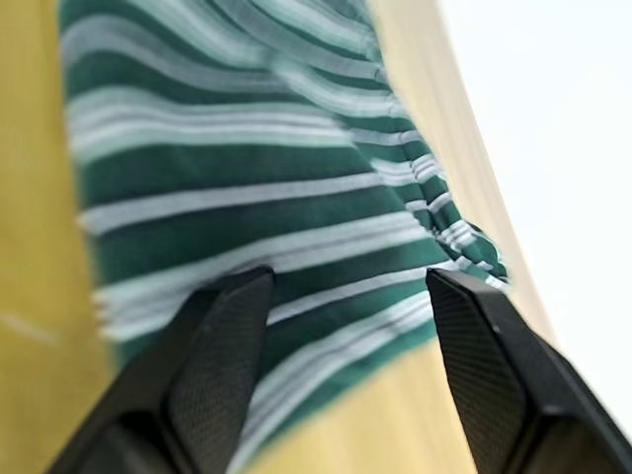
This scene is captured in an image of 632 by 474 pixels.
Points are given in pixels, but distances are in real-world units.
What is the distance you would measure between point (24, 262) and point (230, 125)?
0.258ft

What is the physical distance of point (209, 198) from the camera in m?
0.105

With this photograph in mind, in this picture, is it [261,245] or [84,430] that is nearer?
[84,430]

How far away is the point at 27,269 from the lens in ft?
0.266

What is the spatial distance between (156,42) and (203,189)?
0.199 feet

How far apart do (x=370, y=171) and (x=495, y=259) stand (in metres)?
0.167

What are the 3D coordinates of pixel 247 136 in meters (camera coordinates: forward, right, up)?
(0.119, -0.028, 0.047)

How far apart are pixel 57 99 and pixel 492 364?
142mm

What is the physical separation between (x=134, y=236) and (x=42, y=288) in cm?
2.7

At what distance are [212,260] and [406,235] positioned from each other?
9.7 centimetres

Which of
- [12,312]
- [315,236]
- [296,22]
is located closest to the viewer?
[12,312]

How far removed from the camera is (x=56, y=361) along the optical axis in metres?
0.080

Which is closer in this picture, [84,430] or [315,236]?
[84,430]

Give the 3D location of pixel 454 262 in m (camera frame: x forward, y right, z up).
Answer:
(0.215, 0.098, -0.005)

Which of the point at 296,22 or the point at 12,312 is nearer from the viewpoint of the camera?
the point at 12,312

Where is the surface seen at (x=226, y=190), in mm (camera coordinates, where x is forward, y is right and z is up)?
(109, -33, 23)

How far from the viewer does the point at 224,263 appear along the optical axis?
10.2 cm

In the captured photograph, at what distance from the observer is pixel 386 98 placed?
0.231 m

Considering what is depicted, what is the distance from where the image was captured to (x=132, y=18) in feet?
0.354

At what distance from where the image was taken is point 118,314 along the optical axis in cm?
8.9

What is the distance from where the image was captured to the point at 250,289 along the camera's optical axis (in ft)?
0.275

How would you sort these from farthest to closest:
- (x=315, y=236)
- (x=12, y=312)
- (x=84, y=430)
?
(x=315, y=236) → (x=12, y=312) → (x=84, y=430)

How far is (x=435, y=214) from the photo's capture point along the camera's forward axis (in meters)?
0.220
